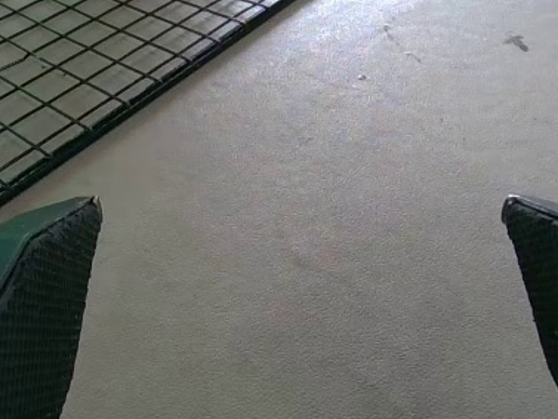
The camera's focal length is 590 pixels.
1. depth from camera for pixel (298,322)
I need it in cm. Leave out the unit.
12.2
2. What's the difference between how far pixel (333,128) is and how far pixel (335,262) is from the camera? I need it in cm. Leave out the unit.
3.0
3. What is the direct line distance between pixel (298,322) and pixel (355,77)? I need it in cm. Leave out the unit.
8.7
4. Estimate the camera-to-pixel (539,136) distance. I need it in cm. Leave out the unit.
16.3
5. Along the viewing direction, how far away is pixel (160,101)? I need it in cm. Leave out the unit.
16.6
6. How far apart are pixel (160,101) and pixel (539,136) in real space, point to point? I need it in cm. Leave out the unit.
10.7
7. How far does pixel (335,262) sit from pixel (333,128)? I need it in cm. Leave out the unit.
4.6
